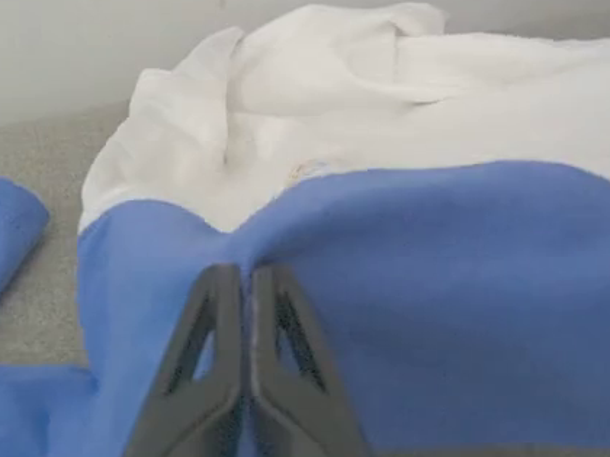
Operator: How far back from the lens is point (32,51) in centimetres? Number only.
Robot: 41.8
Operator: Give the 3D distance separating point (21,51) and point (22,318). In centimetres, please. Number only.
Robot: 22.1
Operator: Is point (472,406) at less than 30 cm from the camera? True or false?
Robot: true
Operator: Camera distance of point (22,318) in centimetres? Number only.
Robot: 25.6
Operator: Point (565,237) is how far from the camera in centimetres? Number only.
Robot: 14.3
